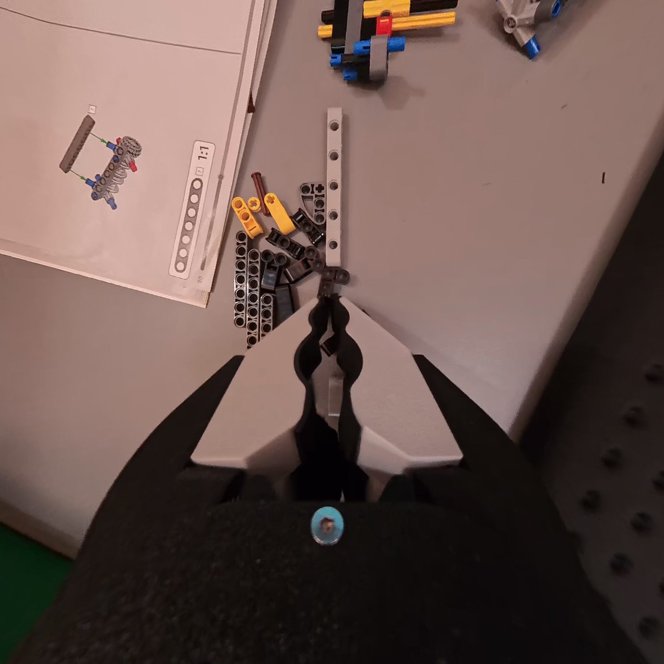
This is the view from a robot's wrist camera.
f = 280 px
Input: How much distance separates the camera from the grey table at pixel 467,215? I need it in inches.
Output: Roughly 6.0 inches from the viewpoint.
Input: hey which is further back, the open instruction booklet at pixel 126,144 or point 192,504
Output: The open instruction booklet at pixel 126,144 is further.
Input: What's the distance to point 194,310 from the camera position? I need it in inches.
Output: Looks like 6.7 inches.
Input: how far apart the small black connector at pixel 329,285 and the long light-grey beam at pixel 334,186
I need it in inches.
Output: roughly 2.2 inches
Input: What's the depth to the small black connector at pixel 329,285? I need it in inches.
Output: Depth: 6.2 inches.
Input: At what distance from the camera does the long light-grey beam at pixel 334,186 appear? I need it in inches.
Output: Close to 6.2 inches.
